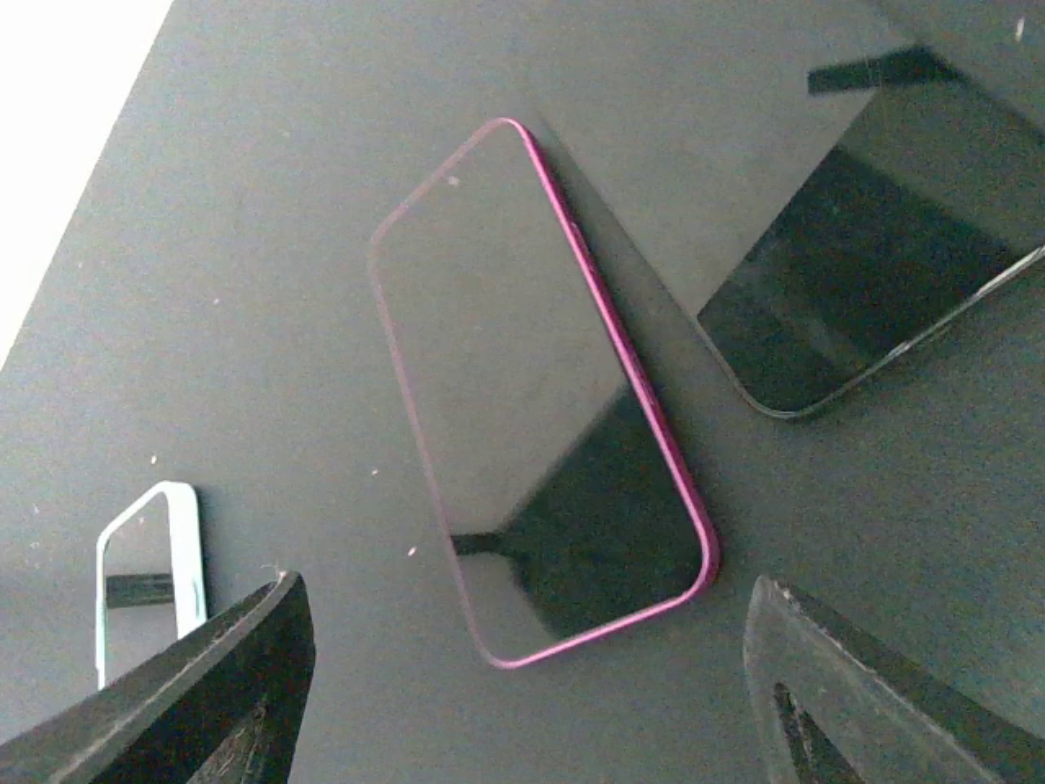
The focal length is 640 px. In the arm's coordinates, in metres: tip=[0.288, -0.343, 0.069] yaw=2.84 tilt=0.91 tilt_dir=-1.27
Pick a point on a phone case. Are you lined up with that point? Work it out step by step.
Phone case: at (626, 351)
Where the gripper would land if lowered straight down: (679, 604)
Error right in the picture ≈ -0.011 m
Error up in the picture ≈ 0.058 m
Picture right, in the arm's axes = (cos(yaw), sin(yaw)) = (cos(2.84), sin(2.84)) = (-0.955, 0.297)
Picture up, in the arm's axes = (-sin(yaw), cos(yaw)) = (-0.297, -0.955)
Move = error right * picture right + error up * picture up = -0.011 * (-0.955, 0.297) + 0.058 * (-0.297, -0.955) = (-0.007, -0.059) m
Target = tip + move = (0.288, -0.343) + (-0.007, -0.059) = (0.281, -0.402) m
Length of the move = sqrt((-0.007)^2 + (-0.059)^2) = 0.059 m
Lined up (within 0.02 m)? 0.059 >= 0.02, so no
